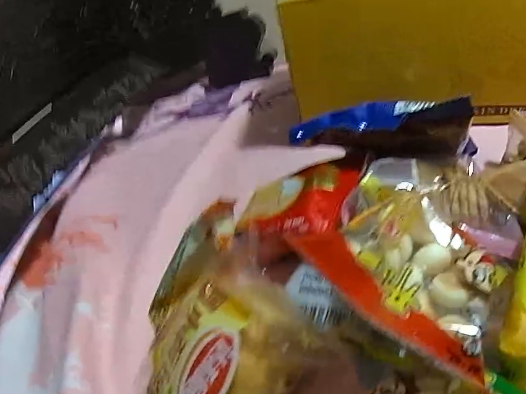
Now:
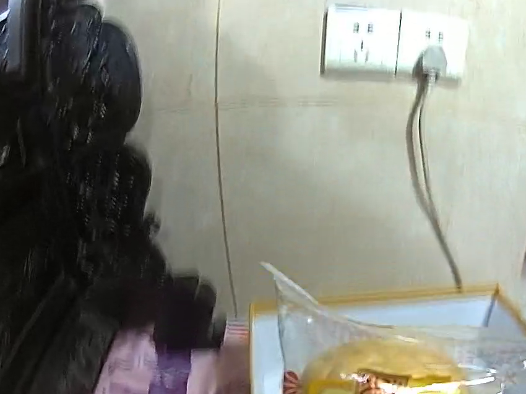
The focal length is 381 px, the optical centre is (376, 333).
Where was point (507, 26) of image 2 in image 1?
out of view
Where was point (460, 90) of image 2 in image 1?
out of view
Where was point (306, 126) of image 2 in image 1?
out of view
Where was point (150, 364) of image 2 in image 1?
[197, 96]
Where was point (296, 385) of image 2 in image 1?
moved
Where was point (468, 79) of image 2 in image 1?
out of view
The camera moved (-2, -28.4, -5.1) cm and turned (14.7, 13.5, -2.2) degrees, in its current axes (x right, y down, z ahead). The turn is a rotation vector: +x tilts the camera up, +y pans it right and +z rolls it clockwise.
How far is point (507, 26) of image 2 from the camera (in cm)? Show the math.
Match in image 1: out of view, so can't triangulate
Depth ≈ 34.8 cm
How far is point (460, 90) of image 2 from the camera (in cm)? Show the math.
Match in image 1: out of view, so can't triangulate
Depth ≈ 40.8 cm
